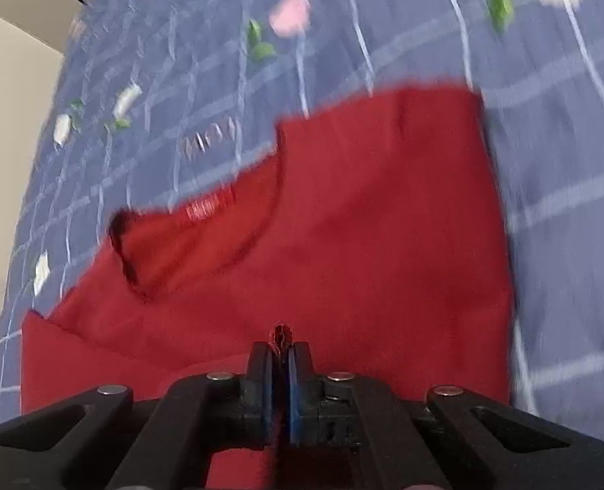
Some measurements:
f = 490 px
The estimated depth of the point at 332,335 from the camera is 24.4cm.
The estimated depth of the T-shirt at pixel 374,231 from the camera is 24.8cm.
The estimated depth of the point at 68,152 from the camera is 62.7cm.
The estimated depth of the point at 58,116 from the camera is 71.6cm.
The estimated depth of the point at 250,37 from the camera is 43.6cm.
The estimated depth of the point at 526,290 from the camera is 20.1cm.
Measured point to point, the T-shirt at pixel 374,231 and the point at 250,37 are 27.9cm apart.
